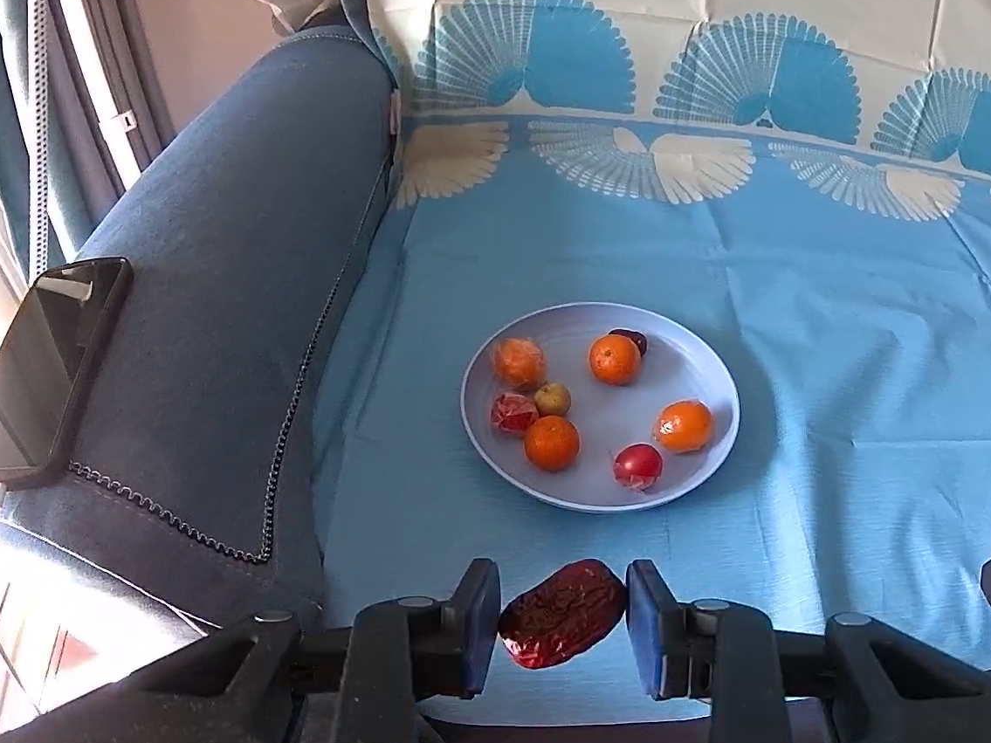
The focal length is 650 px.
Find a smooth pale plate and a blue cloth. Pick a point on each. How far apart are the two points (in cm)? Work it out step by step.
Smooth pale plate: at (611, 419), depth ≈ 47.2 cm
Blue cloth: at (936, 372), depth ≈ 51.6 cm
Offset in the image plane ≈ 30.2 cm
Depth offset = 51.6 − 47.2 = 4.4 cm
Straight-line distance = √(offset in the image plane² + depth offset²) = √(30.2² + 4.4²) = 30.5 cm
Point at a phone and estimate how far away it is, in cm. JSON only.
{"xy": [19, 435], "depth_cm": 24.1}
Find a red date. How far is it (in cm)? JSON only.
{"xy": [567, 612], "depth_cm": 13.9}
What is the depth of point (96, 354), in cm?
28.7
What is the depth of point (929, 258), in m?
0.624
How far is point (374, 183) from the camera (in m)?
0.619
